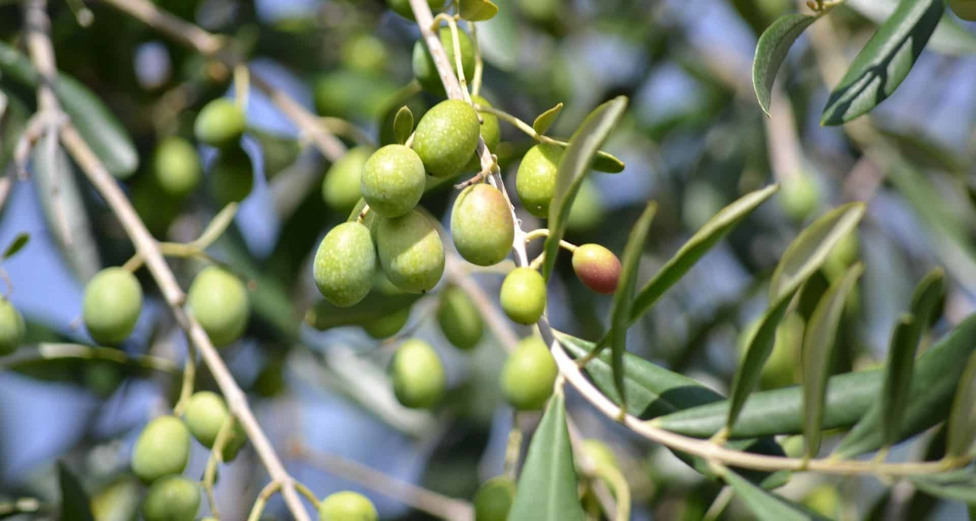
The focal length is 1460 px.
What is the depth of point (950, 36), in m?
0.488
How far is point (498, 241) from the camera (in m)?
0.349
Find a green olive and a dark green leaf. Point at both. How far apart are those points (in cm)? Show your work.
Green olive: pixel (411, 252), depth ≈ 35.8 cm
Dark green leaf: pixel (628, 295), depth ≈ 34.0 cm
Offset across the image ≈ 5.3 cm
Depth offset = 35.8 - 34.0 = 1.8 cm
Straight-line distance = sqrt(offset across the image^2 + depth offset^2) = sqrt(5.3^2 + 1.8^2) = 5.6 cm
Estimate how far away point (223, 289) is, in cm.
50.7
